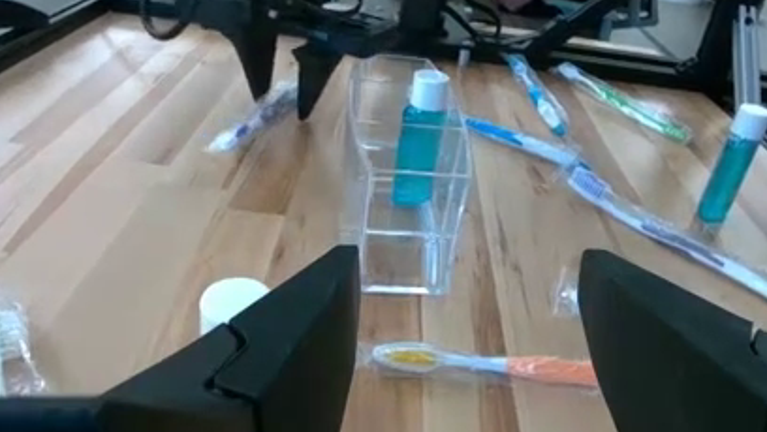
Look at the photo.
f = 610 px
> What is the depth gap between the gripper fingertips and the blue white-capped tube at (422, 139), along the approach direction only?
28.2 cm.
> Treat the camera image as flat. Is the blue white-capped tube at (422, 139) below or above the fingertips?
Above.
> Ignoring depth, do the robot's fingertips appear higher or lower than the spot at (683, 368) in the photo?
Higher.
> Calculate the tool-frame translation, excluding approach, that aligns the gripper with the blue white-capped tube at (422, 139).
Left: 1.1 cm; down: 5.5 cm.
